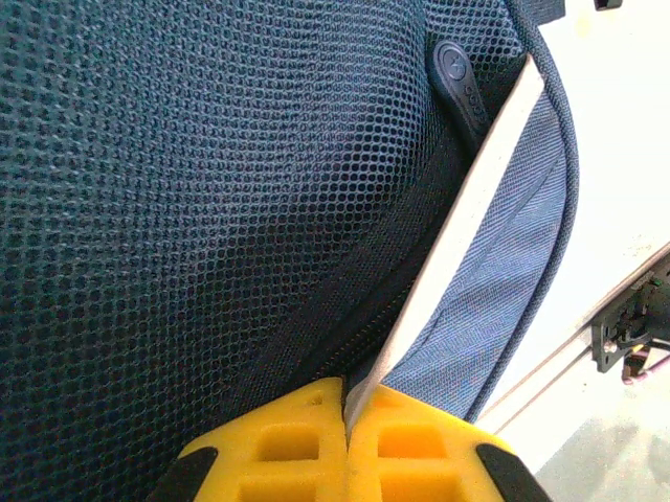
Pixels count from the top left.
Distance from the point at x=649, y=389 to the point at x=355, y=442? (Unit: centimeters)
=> The actual distance between the point at x=355, y=442 and the point at x=649, y=389 is close to 64.4 centimeters.
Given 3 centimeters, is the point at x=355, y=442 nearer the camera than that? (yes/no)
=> no
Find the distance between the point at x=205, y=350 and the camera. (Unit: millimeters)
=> The point at x=205, y=350 is at a depth of 90 millimeters.
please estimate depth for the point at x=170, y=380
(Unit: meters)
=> Looking through the camera, the point at x=170, y=380 is about 0.085 meters away.
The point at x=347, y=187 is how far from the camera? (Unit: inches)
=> The point at x=347, y=187 is at a depth of 4.2 inches.
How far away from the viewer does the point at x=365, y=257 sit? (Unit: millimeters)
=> In this image, the depth of the point at x=365, y=257 is roughly 106 millimeters.
